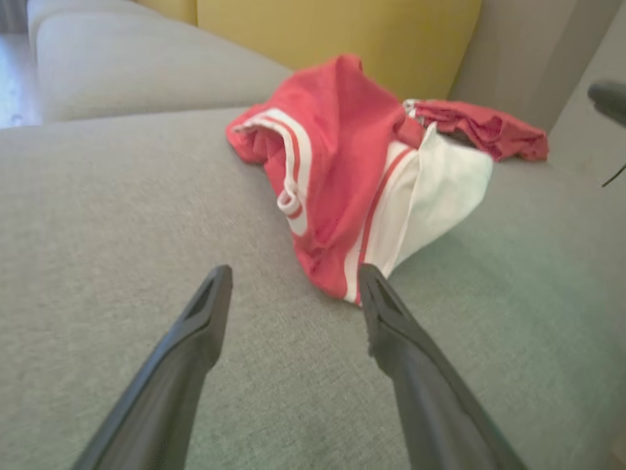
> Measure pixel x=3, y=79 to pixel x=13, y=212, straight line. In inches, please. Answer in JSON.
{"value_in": 74.5}
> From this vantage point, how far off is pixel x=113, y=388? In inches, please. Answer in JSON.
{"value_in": 4.4}
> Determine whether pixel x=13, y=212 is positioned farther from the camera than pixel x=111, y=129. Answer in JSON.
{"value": false}
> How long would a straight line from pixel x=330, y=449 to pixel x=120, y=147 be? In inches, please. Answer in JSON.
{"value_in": 9.7}
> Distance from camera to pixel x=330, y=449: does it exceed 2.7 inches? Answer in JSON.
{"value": true}
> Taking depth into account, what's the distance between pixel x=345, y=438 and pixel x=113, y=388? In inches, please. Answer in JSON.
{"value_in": 3.6}
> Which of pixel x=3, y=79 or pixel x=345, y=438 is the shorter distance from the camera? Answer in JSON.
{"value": "pixel x=345, y=438"}
